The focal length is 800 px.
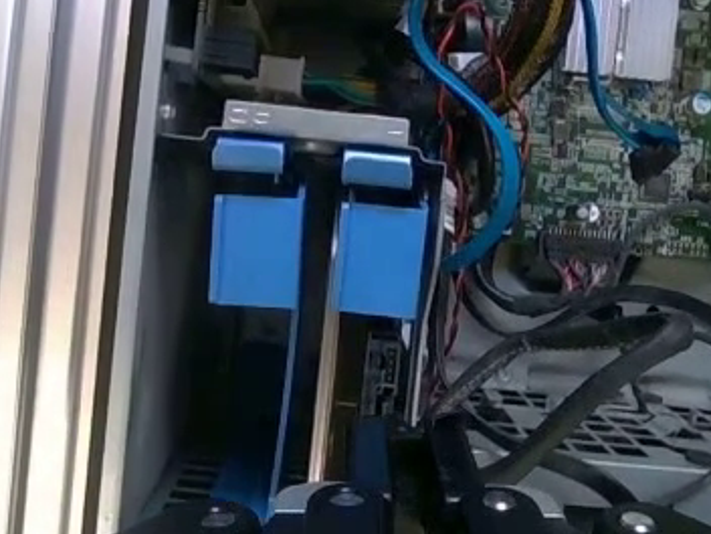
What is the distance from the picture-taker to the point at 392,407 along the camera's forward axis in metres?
0.20

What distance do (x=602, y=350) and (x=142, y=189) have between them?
0.779ft

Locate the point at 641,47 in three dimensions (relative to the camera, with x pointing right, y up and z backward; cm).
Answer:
(11.5, 8.8, -31.8)

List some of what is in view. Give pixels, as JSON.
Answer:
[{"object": "black disk wire", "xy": [584, 336]}, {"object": "looping blue cable", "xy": [469, 94]}]

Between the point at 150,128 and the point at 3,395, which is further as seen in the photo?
the point at 3,395

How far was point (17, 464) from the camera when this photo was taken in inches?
13.45

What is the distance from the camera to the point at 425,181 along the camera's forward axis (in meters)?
0.19

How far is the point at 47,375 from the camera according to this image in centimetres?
34.0

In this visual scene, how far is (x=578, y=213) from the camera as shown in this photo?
325 millimetres

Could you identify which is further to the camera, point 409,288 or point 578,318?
point 578,318

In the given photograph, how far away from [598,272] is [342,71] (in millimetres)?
132

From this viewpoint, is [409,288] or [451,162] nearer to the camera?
[409,288]

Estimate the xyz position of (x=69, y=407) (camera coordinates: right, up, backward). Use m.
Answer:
(-0.121, -0.059, -0.342)

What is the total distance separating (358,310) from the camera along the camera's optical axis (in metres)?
0.19

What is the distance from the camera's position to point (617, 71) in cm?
31.9

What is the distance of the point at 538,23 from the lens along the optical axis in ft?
0.84

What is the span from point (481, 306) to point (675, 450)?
0.310 feet

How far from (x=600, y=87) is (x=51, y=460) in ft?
0.90
